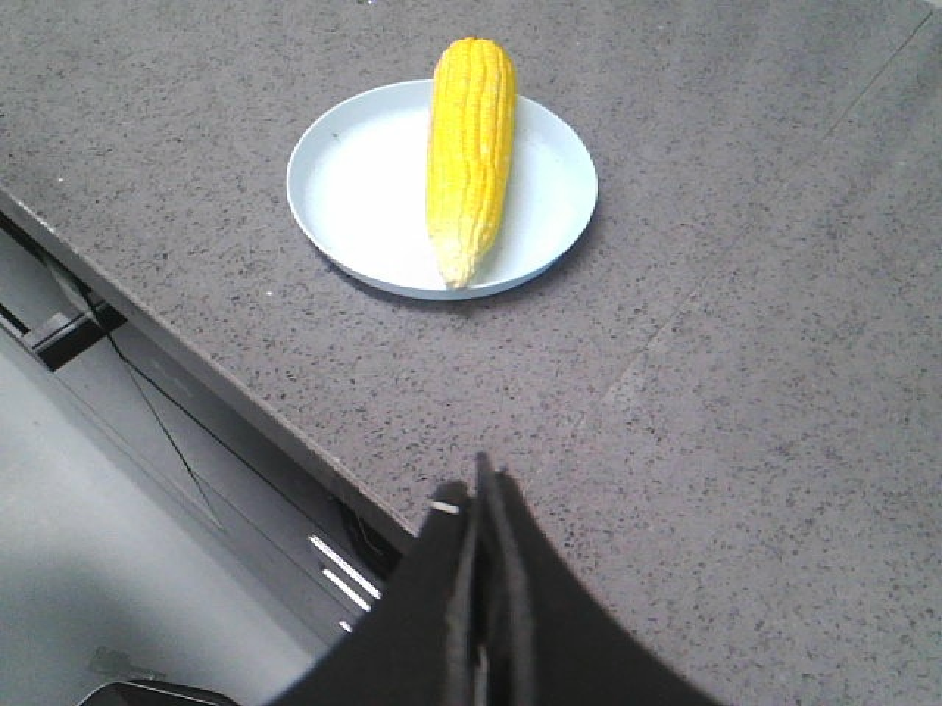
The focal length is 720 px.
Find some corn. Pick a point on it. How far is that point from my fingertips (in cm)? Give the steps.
Where the fingertips would meet: pixel (484, 534), depth ~ 11.7 cm
Corn: pixel (476, 81), depth ~ 42.2 cm
Forward = object depth - fingertip depth = 42.2 - 11.7 = 30.5 cm
Right of the fingertips ~ 0.3 cm
Down from the fingertips ~ -18.0 cm
Total distance = sqrt(forward**2 + right**2 + down**2) = sqrt(30.5**2 + 0.3**2 + (-18.0)**2) = 35.4 cm
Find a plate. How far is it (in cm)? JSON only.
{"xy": [358, 161], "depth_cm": 45.4}
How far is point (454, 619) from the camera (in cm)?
7.5
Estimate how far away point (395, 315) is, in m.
0.389
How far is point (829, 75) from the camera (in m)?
0.545
